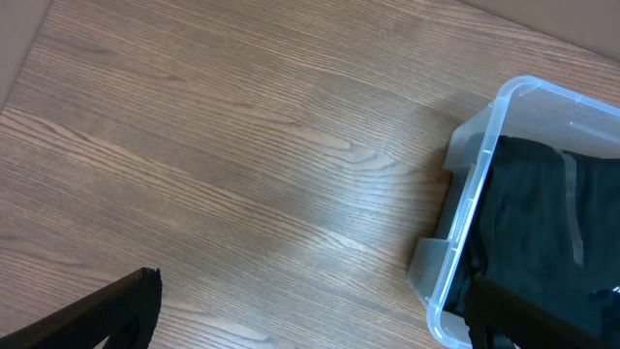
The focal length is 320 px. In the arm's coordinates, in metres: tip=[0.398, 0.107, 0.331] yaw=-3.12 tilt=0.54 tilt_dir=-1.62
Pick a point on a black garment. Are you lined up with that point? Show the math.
Black garment: pixel (543, 242)
Going straight down, the gripper lands at: (301, 220)
Error right in the image ~ 0.249 m
Error up in the image ~ -0.014 m
Image right, in the arm's axes = (cos(yaw), sin(yaw)) = (cos(-3.12), sin(-3.12)) = (-1.000, -0.022)
Image up, in the arm's axes = (-sin(yaw), cos(yaw)) = (0.022, -1.000)
Move = error right * image right + error up * image up = 0.249 * (-1.000, -0.022) + (-0.014) * (0.022, -1.000) = (-0.249, 0.009) m
New position = tip + move = (0.398, 0.107) + (-0.249, 0.009) = (0.149, 0.116) m
Distance to move = sqrt((-0.249)**2 + 0.009**2) = 0.249 m
Lined up (within 0.02 m)? 0.249 >= 0.02, so no
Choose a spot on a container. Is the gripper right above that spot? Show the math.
Container: pixel (541, 112)
Going straight down, the gripper lands at: (301, 220)
Error right in the image ~ 0.266 m
Error up in the image ~ 0.126 m
Image right, in the arm's axes = (cos(yaw), sin(yaw)) = (cos(-3.12), sin(-3.12)) = (-1.000, -0.022)
Image up, in the arm's axes = (-sin(yaw), cos(yaw)) = (0.022, -1.000)
Move = error right * image right + error up * image up = 0.266 * (-1.000, -0.022) + 0.126 * (0.022, -1.000) = (-0.263, -0.132) m
New position = tip + move = (0.398, 0.107) + (-0.263, -0.132) = (0.135, -0.025) m
Distance to move = sqrt((-0.263)**2 + (-0.132)**2) = 0.294 m
Lined up (within 0.02 m)? 0.294 >= 0.02, so no
